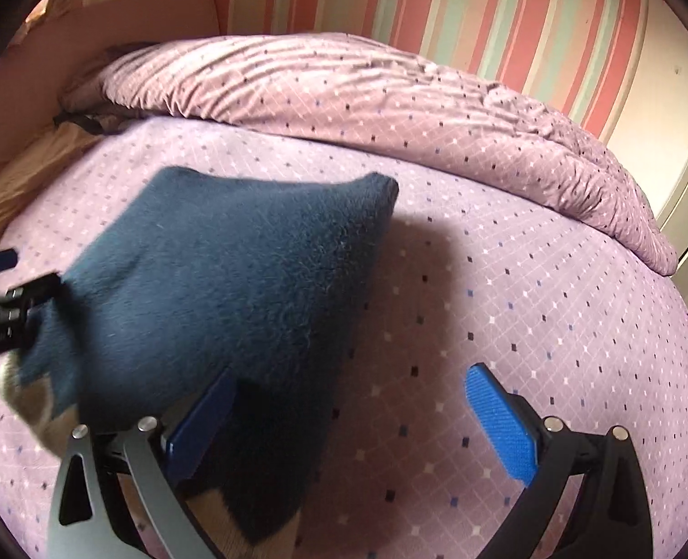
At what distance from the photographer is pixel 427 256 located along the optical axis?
11.59 inches

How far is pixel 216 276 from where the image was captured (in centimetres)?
15.3

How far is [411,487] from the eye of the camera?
0.155 meters

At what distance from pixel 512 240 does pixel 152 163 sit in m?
0.578

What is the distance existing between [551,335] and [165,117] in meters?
0.849

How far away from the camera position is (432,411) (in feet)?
0.636

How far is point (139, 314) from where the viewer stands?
12.8cm

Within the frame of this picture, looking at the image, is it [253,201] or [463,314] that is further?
[463,314]

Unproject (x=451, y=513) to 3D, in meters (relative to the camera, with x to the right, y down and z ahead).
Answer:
(0.078, 0.170, 0.140)

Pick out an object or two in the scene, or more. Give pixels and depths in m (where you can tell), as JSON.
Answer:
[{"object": "striped wall", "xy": [486, 25]}, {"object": "garment", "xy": [222, 284], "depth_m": 0.150}]

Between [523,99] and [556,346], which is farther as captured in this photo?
[523,99]

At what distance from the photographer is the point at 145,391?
10.3cm

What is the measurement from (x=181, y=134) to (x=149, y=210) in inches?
14.67

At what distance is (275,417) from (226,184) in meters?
0.209

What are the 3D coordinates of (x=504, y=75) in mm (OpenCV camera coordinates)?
(740, -959, 889)

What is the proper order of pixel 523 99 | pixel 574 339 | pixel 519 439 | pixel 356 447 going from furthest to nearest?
pixel 523 99 → pixel 574 339 → pixel 356 447 → pixel 519 439

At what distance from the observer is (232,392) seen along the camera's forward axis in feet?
0.342

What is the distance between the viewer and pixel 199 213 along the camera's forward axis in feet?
0.634
